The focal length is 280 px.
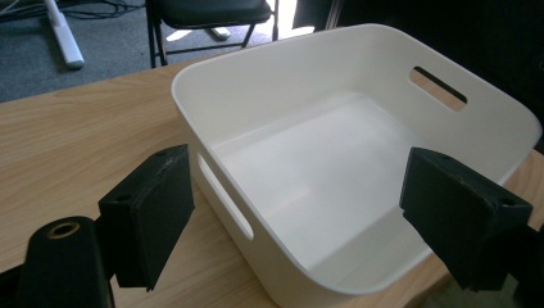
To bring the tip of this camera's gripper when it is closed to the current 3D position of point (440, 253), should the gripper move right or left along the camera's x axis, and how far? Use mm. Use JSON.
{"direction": "right", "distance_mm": 39}

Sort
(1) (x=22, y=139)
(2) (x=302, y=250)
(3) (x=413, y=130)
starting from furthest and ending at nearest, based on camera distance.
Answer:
(3) (x=413, y=130) → (1) (x=22, y=139) → (2) (x=302, y=250)

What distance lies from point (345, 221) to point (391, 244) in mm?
44

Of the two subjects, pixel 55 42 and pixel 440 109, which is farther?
pixel 55 42

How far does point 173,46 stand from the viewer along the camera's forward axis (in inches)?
56.89

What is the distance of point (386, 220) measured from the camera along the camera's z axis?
10.35 inches

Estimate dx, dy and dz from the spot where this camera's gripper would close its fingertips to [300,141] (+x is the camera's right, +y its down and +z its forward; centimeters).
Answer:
(2.3, -2.0, 19.8)

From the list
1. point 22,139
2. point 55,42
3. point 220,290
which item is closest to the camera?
point 220,290

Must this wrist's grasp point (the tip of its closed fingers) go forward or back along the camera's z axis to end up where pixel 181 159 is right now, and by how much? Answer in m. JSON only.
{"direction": "back", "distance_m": 0.024}

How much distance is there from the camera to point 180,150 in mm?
91

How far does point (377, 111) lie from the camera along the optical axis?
1.208ft

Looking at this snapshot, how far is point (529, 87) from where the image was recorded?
0.951 metres

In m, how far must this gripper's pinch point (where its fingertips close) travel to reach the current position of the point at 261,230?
0.050

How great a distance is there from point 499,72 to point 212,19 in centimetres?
102.7

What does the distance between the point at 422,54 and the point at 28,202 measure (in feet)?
1.316

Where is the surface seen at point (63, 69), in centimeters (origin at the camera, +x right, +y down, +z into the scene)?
(-92.6, -37.4, 123.0)

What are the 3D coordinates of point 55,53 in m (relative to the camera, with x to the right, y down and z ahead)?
(-1.011, -0.472, 1.295)

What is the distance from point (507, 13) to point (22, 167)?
51.83 inches

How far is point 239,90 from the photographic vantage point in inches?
10.32

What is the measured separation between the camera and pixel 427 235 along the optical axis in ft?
0.285

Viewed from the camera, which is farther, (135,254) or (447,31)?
(447,31)

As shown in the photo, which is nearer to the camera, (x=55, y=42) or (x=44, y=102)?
(x=44, y=102)

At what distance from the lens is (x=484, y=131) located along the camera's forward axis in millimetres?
276

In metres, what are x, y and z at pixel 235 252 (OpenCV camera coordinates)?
(-0.028, 0.079, 0.223)

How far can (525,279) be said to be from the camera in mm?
61

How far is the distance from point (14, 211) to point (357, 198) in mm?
294
